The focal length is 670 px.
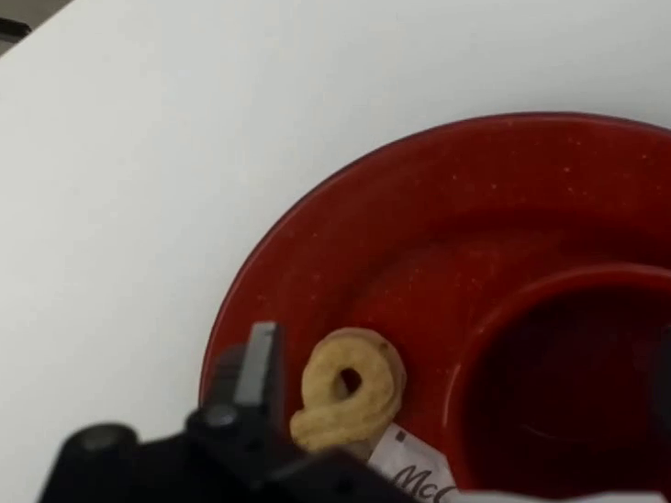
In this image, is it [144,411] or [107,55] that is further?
[144,411]

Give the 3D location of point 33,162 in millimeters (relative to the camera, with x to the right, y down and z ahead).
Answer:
(-134, -39, 303)

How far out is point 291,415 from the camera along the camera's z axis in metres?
0.276

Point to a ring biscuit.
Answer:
[352,375]

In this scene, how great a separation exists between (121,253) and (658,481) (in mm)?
234

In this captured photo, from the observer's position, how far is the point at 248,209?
0.286m

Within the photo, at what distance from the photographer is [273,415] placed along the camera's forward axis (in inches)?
4.90

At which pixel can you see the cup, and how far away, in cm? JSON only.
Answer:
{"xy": [589, 375], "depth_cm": 24.6}

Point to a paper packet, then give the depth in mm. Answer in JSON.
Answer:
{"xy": [412, 467], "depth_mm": 276}

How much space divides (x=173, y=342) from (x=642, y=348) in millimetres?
194

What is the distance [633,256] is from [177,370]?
19.8cm

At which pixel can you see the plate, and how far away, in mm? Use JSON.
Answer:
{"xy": [549, 161], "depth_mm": 240}

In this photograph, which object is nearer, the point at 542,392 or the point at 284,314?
the point at 542,392

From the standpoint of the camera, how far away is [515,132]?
239mm

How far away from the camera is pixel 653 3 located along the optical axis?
24.2cm

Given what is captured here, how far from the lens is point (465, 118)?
0.860 ft

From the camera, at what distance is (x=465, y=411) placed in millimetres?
237

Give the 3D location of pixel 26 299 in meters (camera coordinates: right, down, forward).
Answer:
(-0.145, 0.023, 0.316)

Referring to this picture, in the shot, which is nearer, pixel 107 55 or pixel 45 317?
pixel 107 55

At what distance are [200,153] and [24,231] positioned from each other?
94mm

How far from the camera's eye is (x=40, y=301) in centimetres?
31.4
